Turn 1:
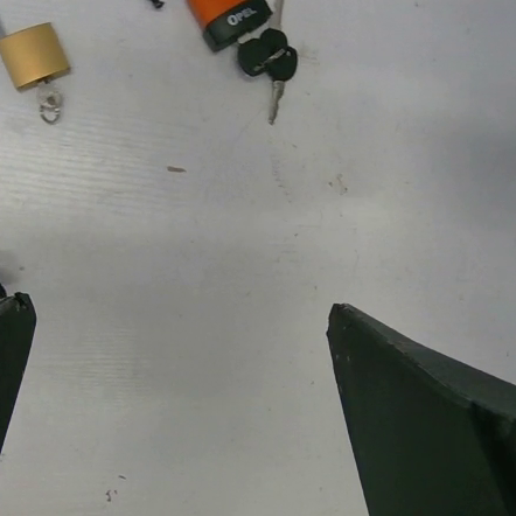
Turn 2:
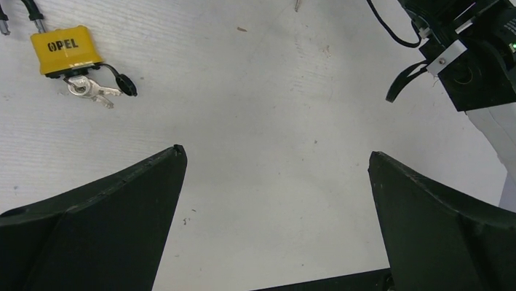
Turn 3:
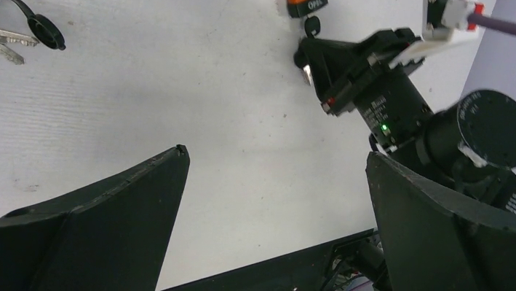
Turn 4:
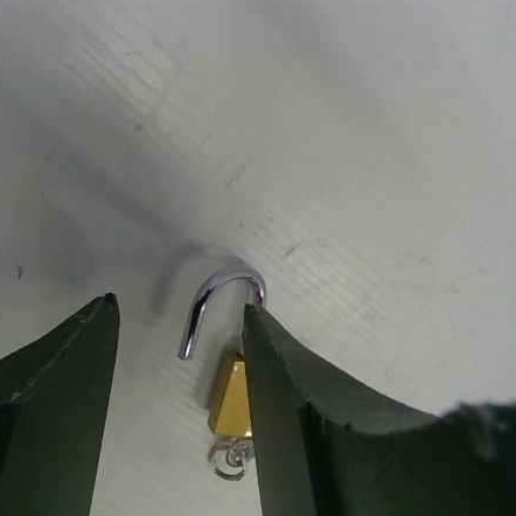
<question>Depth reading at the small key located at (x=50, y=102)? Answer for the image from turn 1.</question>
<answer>12.9 in</answer>
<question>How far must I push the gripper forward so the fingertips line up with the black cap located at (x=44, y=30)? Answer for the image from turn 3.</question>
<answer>3.4 in</answer>
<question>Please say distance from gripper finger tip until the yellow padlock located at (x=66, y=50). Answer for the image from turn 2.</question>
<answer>9.3 in</answer>
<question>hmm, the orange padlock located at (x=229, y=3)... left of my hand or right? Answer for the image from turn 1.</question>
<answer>right</answer>
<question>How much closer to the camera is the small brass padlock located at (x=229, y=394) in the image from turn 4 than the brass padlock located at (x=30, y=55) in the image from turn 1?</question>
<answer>5.2 in</answer>
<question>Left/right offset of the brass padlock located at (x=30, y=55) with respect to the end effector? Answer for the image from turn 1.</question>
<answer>left: 4.0 in</answer>
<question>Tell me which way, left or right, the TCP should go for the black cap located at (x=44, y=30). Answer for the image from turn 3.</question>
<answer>left</answer>
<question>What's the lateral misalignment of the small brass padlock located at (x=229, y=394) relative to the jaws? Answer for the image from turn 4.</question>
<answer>right: 0.7 in</answer>
